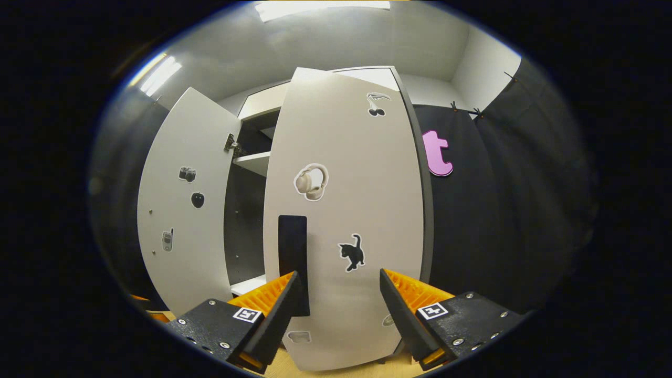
Along the camera's viewing axis, the spot at pixel 408,281 is 11.2 centimeters out.
In terms of distance to the camera, between the spot at pixel 247,228 and the spot at pixel 406,252 the larger belongs to the spot at pixel 247,228.
For the spot at pixel 433,113 versus the spot at pixel 229,175, closer to the camera is the spot at pixel 229,175.
